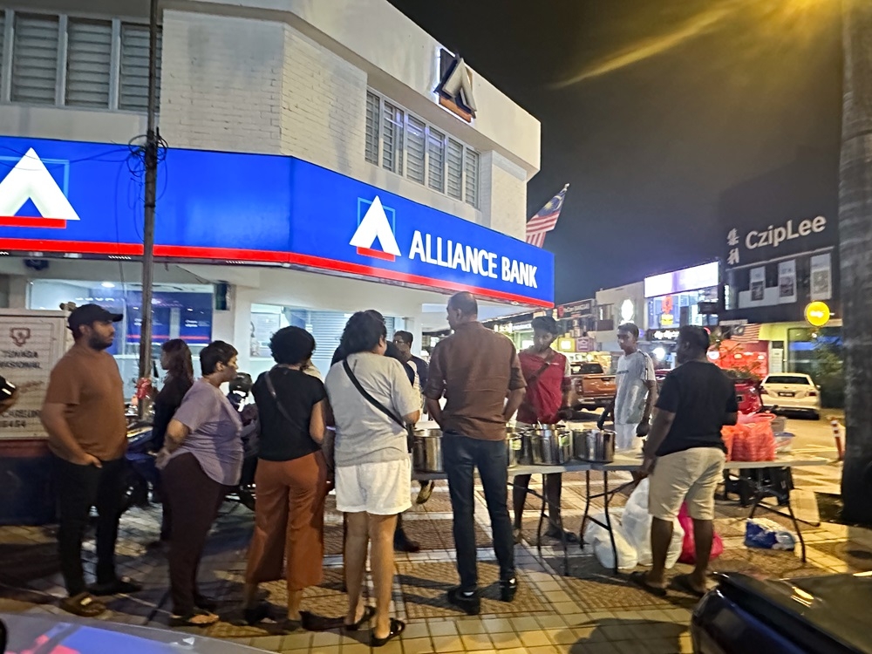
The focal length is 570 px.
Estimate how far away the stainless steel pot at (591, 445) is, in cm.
475.8
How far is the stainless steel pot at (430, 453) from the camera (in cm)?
451.2
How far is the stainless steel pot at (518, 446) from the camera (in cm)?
472.3
